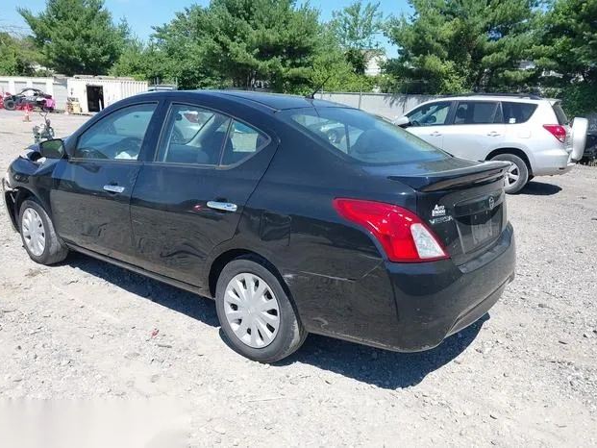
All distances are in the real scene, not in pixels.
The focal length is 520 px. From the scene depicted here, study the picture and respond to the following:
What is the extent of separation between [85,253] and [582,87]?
77.6 feet

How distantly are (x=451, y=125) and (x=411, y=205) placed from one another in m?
7.84

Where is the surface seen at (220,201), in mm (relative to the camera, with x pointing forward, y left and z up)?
(3291, 493, 143)

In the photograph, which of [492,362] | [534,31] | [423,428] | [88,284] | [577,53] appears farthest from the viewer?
[534,31]

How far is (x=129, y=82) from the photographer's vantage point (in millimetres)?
37239

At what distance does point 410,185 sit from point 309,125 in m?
0.90

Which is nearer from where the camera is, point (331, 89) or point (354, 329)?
point (354, 329)

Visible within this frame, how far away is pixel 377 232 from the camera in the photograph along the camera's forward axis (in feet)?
8.90

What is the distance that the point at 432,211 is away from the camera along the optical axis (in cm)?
277

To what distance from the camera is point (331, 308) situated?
2.93 metres

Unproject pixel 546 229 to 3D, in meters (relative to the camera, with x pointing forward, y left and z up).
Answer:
(7.12, -3.40, -0.07)

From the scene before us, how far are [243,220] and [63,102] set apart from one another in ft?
149

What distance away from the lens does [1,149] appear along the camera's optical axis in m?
14.0

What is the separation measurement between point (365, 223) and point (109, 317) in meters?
2.29

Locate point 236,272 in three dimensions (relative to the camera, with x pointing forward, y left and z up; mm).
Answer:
(3302, 397, -308)

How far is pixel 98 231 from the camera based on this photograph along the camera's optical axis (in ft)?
13.7

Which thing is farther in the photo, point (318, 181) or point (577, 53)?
point (577, 53)

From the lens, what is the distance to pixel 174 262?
12.0 ft

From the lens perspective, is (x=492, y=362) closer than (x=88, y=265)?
Yes

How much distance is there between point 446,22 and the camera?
26819 mm

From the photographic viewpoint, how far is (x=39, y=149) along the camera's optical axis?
4.58m

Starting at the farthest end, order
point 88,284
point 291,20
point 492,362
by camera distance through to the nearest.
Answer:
point 291,20
point 88,284
point 492,362

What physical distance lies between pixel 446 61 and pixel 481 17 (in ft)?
8.54
